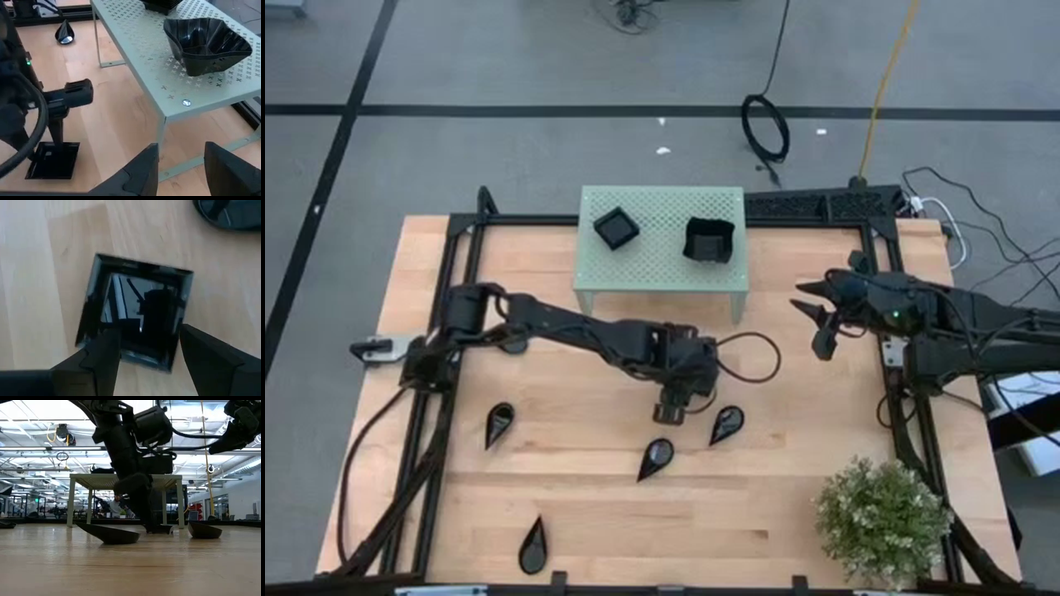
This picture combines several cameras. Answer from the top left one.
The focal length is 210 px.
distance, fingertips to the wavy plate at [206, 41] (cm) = 22.1
